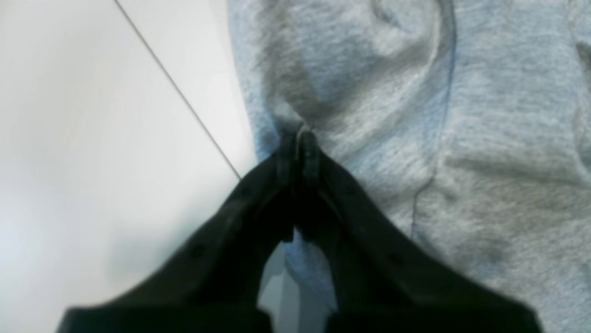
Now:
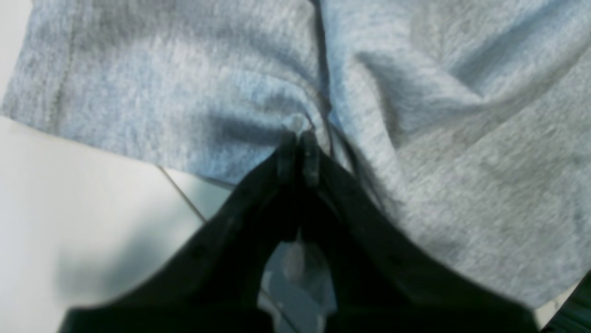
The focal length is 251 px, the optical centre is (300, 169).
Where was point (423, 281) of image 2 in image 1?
on the gripper
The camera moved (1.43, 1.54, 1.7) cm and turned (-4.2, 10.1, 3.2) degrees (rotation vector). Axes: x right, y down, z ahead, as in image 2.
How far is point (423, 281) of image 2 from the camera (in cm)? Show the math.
Match in image 1: it moves with the camera, so can't triangulate
Estimated depth ≈ 5.2 cm
